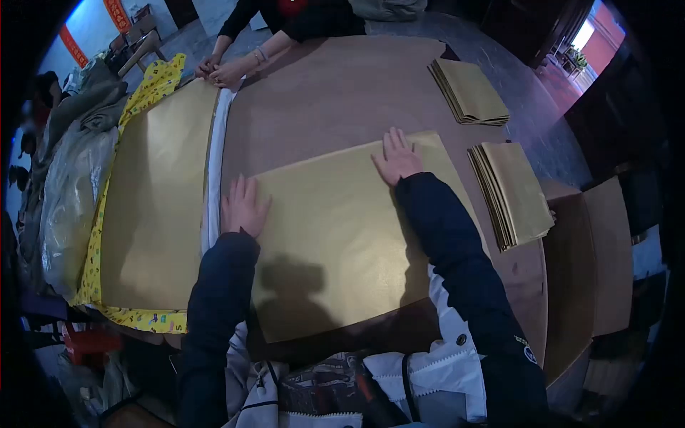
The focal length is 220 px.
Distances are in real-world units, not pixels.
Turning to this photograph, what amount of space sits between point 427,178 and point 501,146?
0.276 metres

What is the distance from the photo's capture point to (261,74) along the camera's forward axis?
0.565 m

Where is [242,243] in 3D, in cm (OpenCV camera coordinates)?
(-18.5, 5.3, 37.6)

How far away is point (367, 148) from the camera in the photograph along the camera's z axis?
1.542 feet

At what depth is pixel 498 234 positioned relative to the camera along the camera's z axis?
0.401 m

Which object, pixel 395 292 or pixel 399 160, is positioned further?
pixel 399 160

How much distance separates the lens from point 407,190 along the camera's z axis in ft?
1.307

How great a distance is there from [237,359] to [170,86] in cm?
91.6

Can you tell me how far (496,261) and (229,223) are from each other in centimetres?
58.1

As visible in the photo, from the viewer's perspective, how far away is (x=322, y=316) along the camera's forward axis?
1.213 feet

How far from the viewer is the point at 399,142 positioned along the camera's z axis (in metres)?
0.457

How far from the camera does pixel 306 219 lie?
424 millimetres

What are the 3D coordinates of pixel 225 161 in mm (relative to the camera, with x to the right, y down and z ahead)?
(-283, -129, 468)

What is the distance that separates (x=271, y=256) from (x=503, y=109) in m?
0.715

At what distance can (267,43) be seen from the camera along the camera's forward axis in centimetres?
43.4

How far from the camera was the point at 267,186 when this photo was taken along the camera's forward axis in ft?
1.429

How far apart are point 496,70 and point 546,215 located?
6.809 ft

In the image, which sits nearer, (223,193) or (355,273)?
(355,273)

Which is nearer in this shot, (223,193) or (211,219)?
(211,219)

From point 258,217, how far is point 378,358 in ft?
1.066

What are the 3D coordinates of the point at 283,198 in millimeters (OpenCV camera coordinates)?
(-118, -33, 433)
